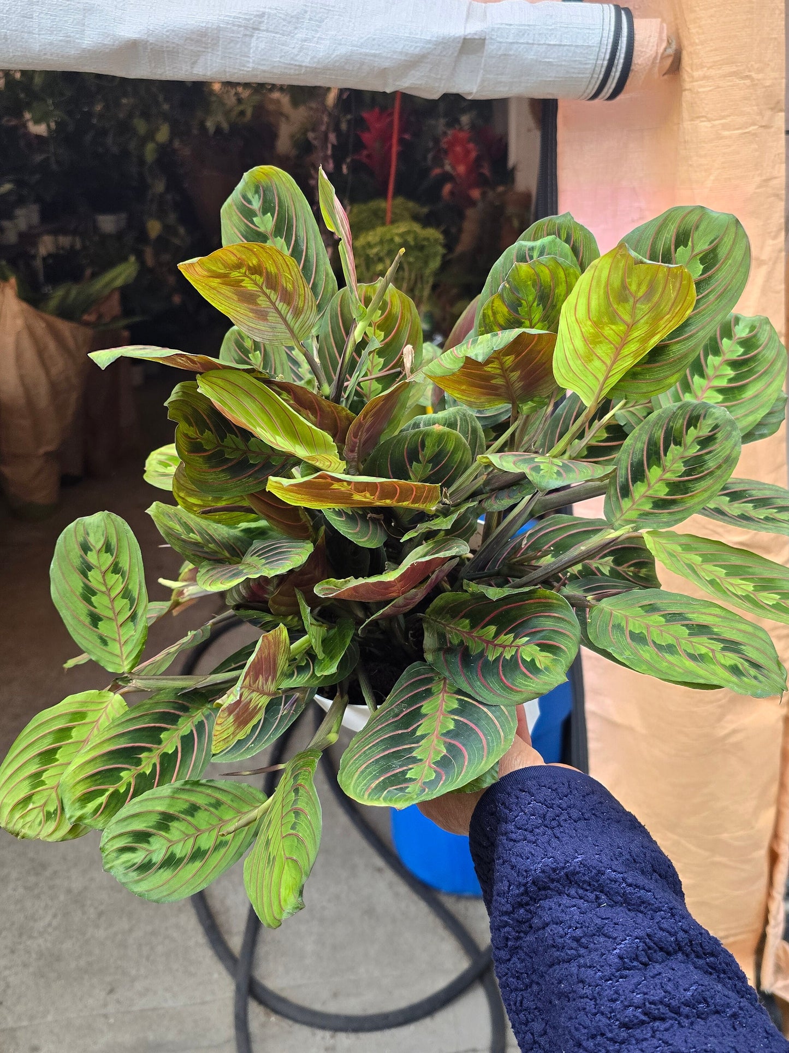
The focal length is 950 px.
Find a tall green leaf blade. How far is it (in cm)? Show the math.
Pixel: (710, 279)
Endpoints: (658, 393), (710, 210)
Apparent size = sqrt((710 - 658)^2 + (393 - 210)^2) = 190 px
Real size ≈ 12.3 cm
Depth = focal length * real size / apparent size = 950 * 12.3 / 190 = 61.5 cm
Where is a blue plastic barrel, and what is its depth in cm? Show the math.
Pixel: (454, 848)
Endpoints: (415, 875), (571, 690)
Apparent size = sqrt((571 - 415)^2 + (875 - 690)^2) = 242 px
Real size ≈ 35.9 cm
Depth = focal length * real size / apparent size = 950 * 35.9 / 242 = 140.9 cm
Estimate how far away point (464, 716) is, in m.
0.61
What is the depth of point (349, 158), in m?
1.26
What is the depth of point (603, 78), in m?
0.94
